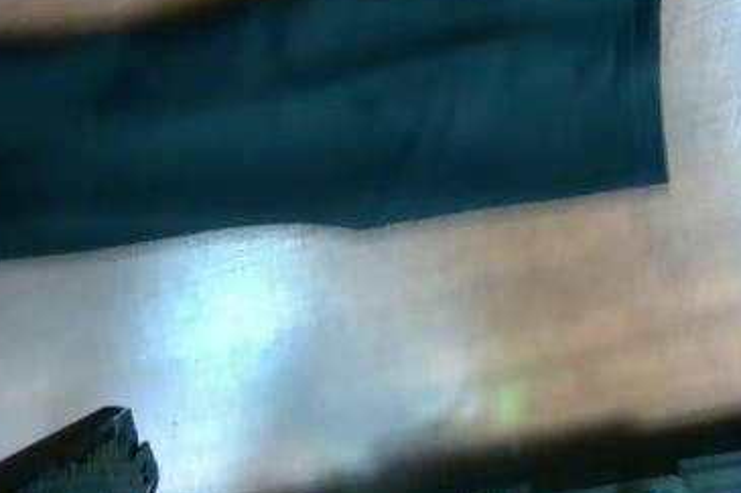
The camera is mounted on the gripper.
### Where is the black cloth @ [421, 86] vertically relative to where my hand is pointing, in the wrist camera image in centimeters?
1.3 cm up

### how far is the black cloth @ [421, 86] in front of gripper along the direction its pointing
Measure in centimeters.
15.4 cm

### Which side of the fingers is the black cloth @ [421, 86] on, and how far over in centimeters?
1.1 cm left

